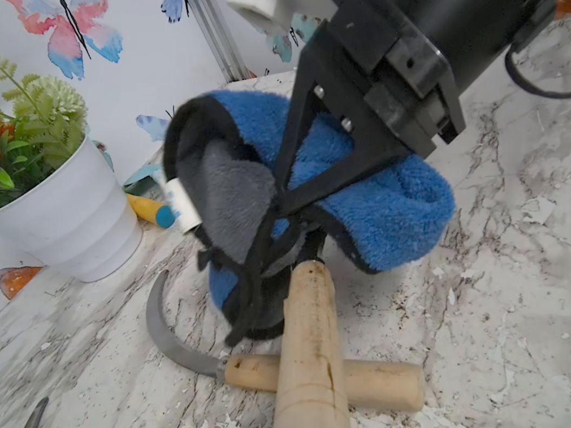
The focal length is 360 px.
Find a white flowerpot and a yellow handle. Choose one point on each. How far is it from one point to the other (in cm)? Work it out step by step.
White flowerpot: pixel (72, 223), depth ≈ 35.2 cm
Yellow handle: pixel (382, 385), depth ≈ 19.6 cm
Gap in the image plane ≈ 28.1 cm
Depth gap = 35.2 - 19.6 = 15.6 cm
Straight-line distance = √(gap in the image plane² + depth gap²) = √(28.1² + 15.6²) = 32.1 cm
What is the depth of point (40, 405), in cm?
31.1
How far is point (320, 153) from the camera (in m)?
0.180
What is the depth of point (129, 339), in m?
0.327
